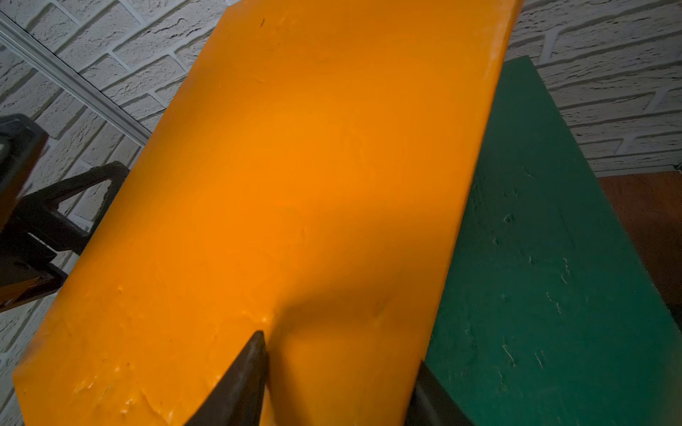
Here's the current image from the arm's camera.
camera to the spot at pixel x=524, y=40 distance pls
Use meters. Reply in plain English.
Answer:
Seen from the camera, the spot at pixel x=524, y=40 lies at a depth of 0.344m.
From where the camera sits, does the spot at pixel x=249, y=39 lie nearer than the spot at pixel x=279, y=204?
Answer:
no
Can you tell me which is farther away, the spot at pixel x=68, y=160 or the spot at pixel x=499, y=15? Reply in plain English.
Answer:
Comparing the spot at pixel x=68, y=160 with the spot at pixel x=499, y=15, the object at greater depth is the spot at pixel x=68, y=160.
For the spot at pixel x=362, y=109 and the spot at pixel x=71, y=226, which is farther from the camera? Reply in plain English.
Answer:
Depth comparison of the spot at pixel x=362, y=109 and the spot at pixel x=71, y=226: the farther is the spot at pixel x=71, y=226.
